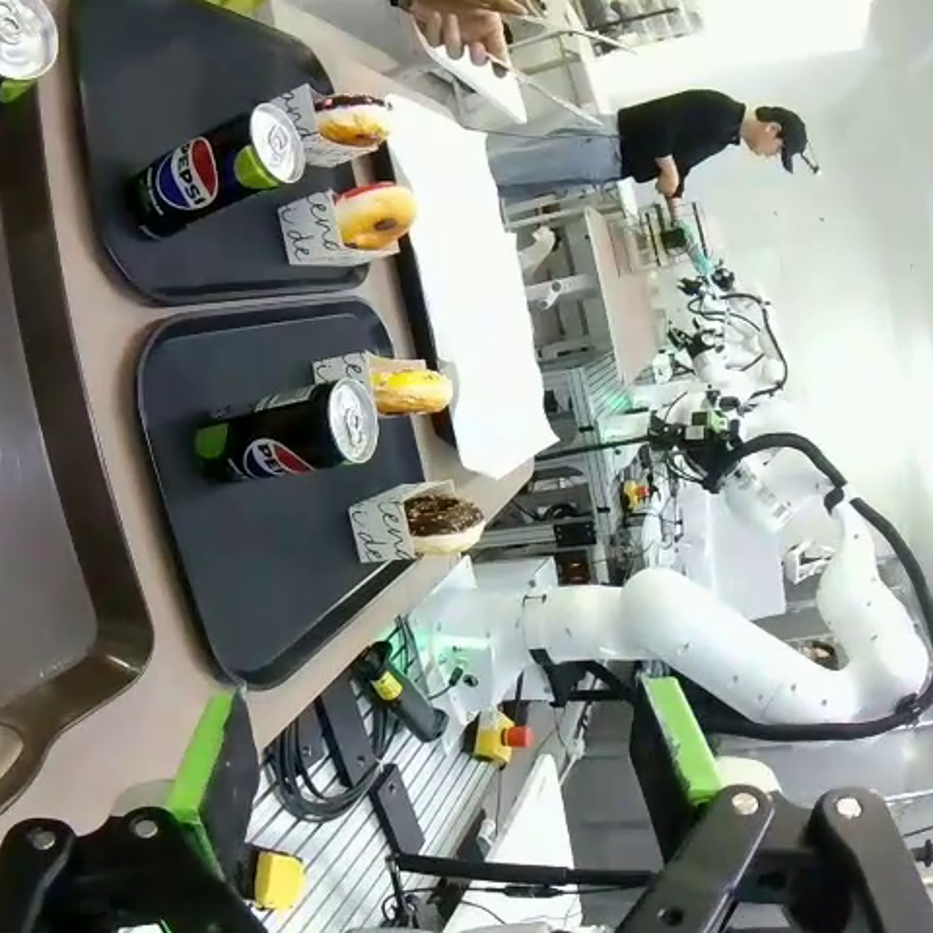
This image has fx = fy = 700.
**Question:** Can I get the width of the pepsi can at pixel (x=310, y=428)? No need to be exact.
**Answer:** Something like 2 inches.

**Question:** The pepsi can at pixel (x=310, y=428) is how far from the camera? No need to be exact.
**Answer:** 16 inches, roughly.

